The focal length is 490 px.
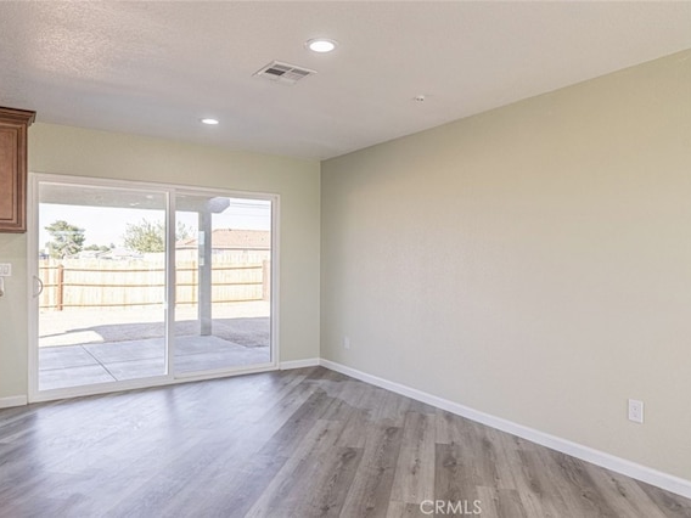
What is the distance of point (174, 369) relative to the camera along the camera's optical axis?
5.22 metres

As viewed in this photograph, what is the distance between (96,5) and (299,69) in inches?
47.3

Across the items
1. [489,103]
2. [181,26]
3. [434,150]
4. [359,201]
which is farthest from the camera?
[359,201]

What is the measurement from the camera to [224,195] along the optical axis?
5.51 metres

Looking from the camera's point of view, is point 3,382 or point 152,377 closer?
point 3,382

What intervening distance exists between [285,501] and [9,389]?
10.3 ft

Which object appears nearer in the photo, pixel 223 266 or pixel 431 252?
pixel 431 252

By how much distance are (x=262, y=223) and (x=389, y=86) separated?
284 centimetres

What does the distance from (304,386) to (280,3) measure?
378cm

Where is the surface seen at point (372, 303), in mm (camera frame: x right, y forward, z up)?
(295, 5261, -480)

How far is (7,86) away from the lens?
3494 mm

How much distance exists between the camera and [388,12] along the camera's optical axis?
2.38m

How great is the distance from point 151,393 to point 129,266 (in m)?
1.30

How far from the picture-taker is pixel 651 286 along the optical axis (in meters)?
2.94

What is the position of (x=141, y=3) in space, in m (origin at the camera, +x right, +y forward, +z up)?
(-0.97, 2.32, 1.22)

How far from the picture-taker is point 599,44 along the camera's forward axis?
272cm

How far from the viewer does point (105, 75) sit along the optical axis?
326 centimetres

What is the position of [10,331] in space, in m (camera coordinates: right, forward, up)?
(-2.99, 4.36, -0.65)

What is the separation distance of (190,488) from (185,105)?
279 centimetres

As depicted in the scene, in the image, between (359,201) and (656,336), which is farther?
(359,201)

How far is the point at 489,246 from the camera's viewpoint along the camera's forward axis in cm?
397

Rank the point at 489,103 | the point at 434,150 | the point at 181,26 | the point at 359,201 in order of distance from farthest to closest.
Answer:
the point at 359,201
the point at 434,150
the point at 489,103
the point at 181,26

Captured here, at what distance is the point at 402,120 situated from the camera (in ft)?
14.0
